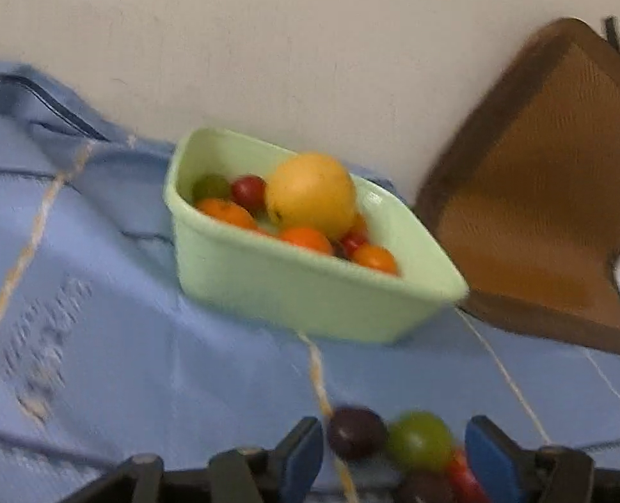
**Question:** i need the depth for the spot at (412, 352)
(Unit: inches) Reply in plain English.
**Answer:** 10.9 inches from the camera.

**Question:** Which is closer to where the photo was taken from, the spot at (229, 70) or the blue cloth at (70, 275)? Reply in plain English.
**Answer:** The nearer one is the blue cloth at (70, 275).

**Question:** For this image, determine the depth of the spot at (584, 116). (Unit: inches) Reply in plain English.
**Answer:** 15.7 inches.

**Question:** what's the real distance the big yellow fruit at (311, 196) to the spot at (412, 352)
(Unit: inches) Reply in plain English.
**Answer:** approx 4.6 inches

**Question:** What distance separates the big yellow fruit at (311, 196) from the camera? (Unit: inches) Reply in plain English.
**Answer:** 11.9 inches.

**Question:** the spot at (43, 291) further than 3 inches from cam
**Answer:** yes

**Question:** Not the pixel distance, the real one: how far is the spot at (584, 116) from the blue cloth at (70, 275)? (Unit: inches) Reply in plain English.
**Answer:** Somewhere around 17.6 inches.

